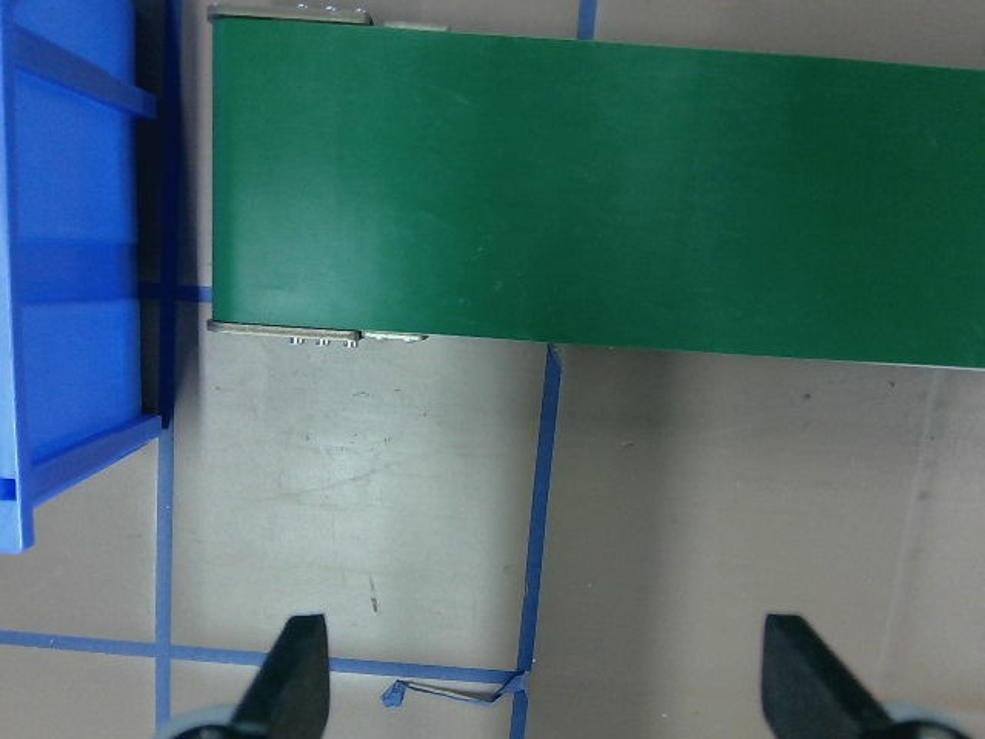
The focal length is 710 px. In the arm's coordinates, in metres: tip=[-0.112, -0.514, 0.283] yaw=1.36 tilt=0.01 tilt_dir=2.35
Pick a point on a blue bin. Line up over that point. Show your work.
Blue bin: at (73, 107)
Spot straight below the gripper: (516, 416)
Offset right in the image ≈ -0.216 m
Offset up in the image ≈ 0.174 m
Image right, in the arm's axes = (cos(yaw), sin(yaw)) = (cos(1.36), sin(1.36)) = (0.209, 0.978)
Image up, in the arm's axes = (-sin(yaw), cos(yaw)) = (-0.978, 0.209)
Move = offset right × image right + offset up × image up = -0.216 × (0.209, 0.978) + 0.174 × (-0.978, 0.209) = (-0.215, -0.175) m
Goal = tip + move = (-0.112, -0.514) + (-0.215, -0.175) = (-0.327, -0.689) m
Distance to move = √((-0.215)² + (-0.175)²) = 0.277 m
Lined up before moving (within 0.02 m)? 0.277 ≥ 0.02, so no
